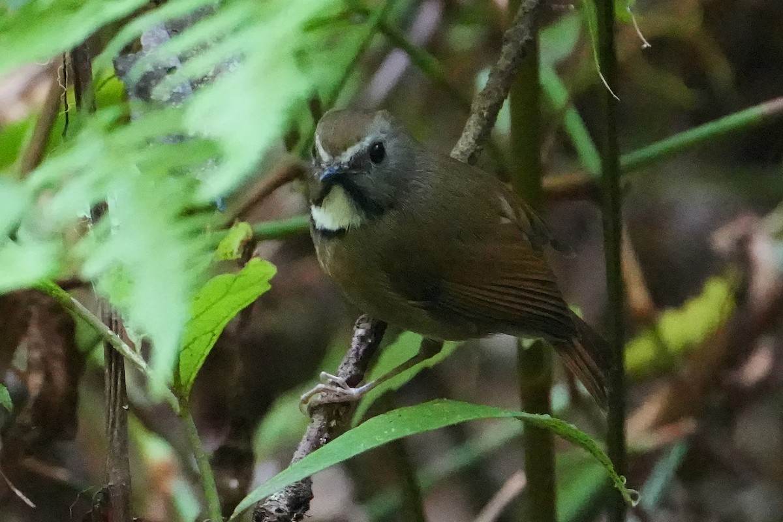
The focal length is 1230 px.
- Camera distance of the bird @ 434,245 in centimetres? Round it.
- about 35cm
- How much distance separates the camera from the spot at 404,227 in centimetres? Round it.
- about 34cm
- What is the distance between the camera and the spot at 8,59 in centimetres? Round it.
- about 19cm
- So how far is the spot at 176,295 from the bird @ 434,245 in centimetres? Round it.
- about 17cm
- How far off is the spot at 176,295 from whoever took this picture in centimetres? Round it.
- about 18cm
- Guess how far the spot at 152,239 is from the lens. Measure in centimetres. Round it.
- about 19cm
